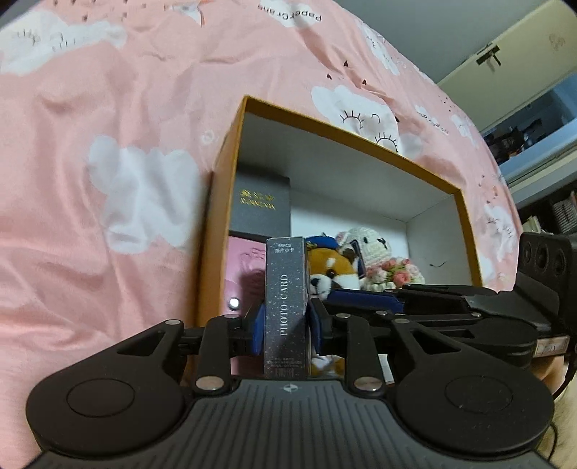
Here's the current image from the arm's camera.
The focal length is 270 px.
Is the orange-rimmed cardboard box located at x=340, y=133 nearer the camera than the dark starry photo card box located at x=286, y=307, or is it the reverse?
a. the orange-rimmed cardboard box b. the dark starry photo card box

b

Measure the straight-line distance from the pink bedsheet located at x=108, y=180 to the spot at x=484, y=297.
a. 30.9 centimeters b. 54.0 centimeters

a

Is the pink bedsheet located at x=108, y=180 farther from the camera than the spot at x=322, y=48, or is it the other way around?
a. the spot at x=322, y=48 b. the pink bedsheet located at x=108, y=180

a

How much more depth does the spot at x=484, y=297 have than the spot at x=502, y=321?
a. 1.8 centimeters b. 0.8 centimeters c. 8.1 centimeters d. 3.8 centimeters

d

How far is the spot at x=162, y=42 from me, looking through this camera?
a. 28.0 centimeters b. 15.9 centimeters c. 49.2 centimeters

a

